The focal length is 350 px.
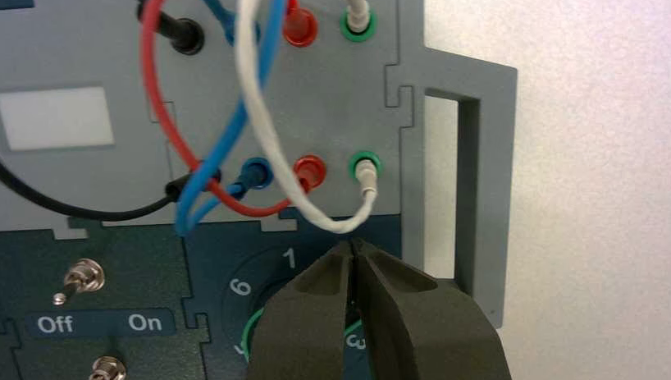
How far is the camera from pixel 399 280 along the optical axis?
9.7 cm

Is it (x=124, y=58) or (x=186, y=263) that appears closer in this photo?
(x=124, y=58)

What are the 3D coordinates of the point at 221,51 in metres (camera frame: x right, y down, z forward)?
(-0.047, -0.056, 0.141)

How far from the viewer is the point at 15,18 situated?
0.140 meters

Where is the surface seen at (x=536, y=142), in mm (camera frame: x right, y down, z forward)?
(132, -31, 230)

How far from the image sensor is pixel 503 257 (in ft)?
0.516

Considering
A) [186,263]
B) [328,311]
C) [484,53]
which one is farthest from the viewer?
[484,53]

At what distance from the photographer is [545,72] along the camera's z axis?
0.721ft

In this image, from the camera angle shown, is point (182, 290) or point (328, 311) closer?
point (328, 311)

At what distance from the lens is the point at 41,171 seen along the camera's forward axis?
0.155m

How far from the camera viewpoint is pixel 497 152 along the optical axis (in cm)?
14.7

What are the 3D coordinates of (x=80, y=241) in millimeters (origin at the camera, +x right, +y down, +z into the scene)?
(-120, 24, 162)

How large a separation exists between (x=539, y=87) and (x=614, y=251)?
129 mm

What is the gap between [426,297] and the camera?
3.35 inches

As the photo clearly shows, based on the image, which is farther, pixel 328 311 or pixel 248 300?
pixel 248 300

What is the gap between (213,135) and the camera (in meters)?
0.148

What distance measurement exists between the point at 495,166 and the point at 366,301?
8.0 centimetres

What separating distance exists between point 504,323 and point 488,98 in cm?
19.2

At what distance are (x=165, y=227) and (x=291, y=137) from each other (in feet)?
0.237

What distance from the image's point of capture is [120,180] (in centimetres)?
15.5

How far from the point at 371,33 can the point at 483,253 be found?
106 mm

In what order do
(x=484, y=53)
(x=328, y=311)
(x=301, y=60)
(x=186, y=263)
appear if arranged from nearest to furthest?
(x=328, y=311) < (x=301, y=60) < (x=186, y=263) < (x=484, y=53)

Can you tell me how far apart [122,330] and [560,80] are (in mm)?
289
